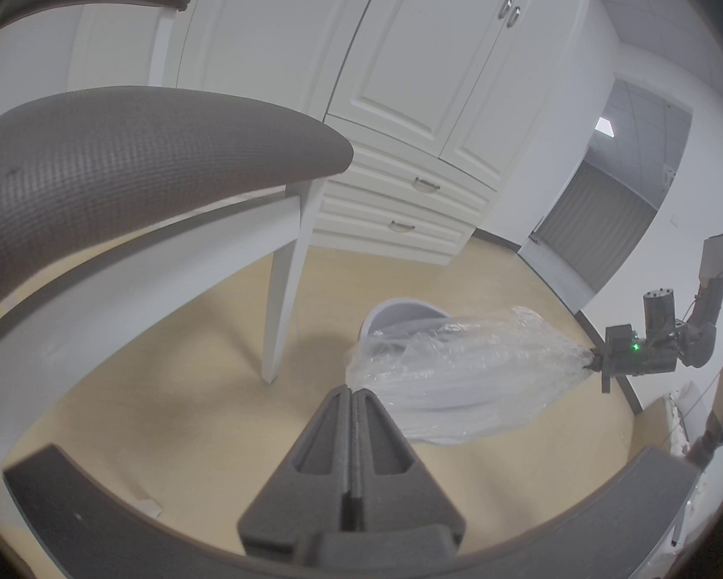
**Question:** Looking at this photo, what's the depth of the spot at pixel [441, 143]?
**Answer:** 603 mm

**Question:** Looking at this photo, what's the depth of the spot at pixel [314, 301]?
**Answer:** 602 mm

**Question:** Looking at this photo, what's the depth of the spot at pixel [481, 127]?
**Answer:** 585 mm

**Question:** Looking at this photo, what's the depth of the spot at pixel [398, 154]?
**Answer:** 593 mm

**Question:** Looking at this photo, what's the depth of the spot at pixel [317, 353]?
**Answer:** 490 mm

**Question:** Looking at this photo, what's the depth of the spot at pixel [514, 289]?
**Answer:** 1300 mm

